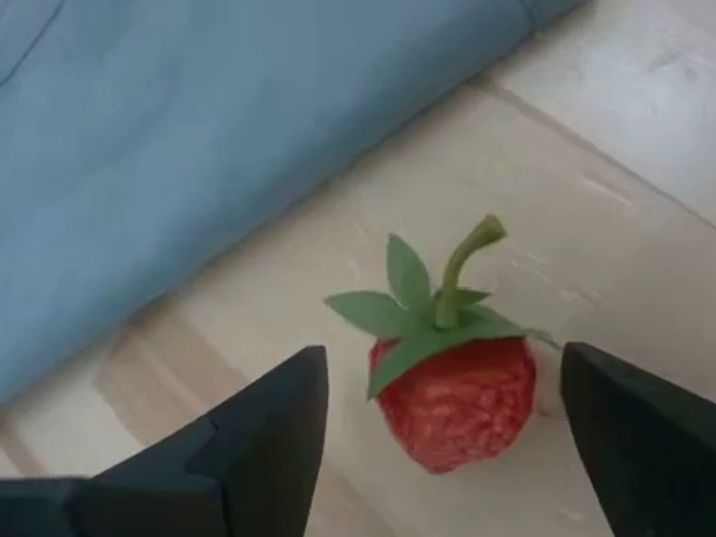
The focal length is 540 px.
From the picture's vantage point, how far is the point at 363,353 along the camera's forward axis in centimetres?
12.7

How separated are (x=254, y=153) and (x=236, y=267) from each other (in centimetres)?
3.3

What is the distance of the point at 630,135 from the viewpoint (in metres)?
0.104

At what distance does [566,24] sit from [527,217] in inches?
1.63

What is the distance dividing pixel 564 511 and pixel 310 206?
8.9 cm

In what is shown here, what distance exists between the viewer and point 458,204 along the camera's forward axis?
11.9 cm

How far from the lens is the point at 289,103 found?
122 millimetres

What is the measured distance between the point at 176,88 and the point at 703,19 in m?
0.119

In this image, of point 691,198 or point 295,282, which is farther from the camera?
point 295,282

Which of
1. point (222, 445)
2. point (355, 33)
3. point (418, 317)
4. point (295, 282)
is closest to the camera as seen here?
point (222, 445)

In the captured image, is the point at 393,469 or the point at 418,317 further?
the point at 393,469

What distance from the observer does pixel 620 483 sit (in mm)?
80

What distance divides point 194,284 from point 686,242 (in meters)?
0.119

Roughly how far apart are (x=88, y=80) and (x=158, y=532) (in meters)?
0.144

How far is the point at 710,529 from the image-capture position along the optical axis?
61 millimetres

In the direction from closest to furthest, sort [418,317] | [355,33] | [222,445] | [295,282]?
[222,445]
[418,317]
[355,33]
[295,282]

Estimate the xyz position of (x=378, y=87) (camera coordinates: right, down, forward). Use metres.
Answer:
(0.005, -0.038, 0.113)

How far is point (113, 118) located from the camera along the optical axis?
150 mm

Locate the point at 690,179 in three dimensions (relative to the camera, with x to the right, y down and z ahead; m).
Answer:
(0.064, -0.017, 0.099)

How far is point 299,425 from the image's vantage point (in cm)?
8.3

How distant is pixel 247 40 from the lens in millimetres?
129

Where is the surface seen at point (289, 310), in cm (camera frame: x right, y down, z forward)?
(-1.7, 1.1, 13.6)

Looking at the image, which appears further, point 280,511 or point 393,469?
point 393,469
